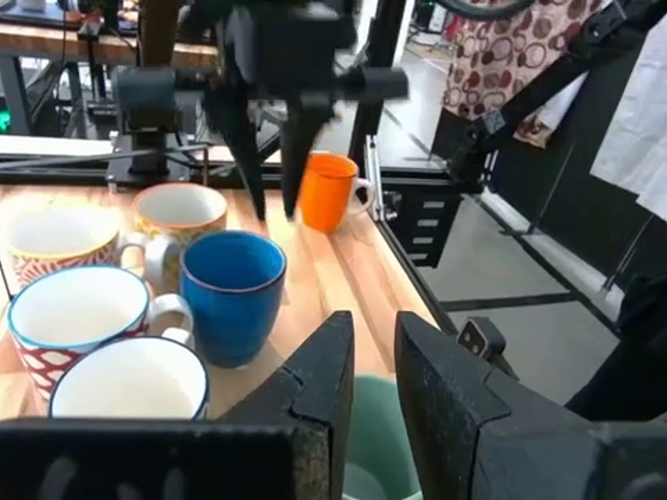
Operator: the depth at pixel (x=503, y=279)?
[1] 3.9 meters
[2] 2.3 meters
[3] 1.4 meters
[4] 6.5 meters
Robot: [2] 2.3 meters
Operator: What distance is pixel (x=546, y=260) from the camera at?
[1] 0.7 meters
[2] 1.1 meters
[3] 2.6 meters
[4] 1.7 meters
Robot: [3] 2.6 meters
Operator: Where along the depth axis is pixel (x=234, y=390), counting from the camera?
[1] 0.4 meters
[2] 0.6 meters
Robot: [1] 0.4 meters
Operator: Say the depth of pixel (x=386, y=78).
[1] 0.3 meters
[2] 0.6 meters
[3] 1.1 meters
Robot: [1] 0.3 meters
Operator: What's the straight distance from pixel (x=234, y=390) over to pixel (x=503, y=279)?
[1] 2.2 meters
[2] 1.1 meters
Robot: [1] 2.2 meters
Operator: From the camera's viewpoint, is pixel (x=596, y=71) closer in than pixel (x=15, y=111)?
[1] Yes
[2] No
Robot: [2] No
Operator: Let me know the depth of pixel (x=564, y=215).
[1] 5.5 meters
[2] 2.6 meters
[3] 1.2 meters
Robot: [2] 2.6 meters
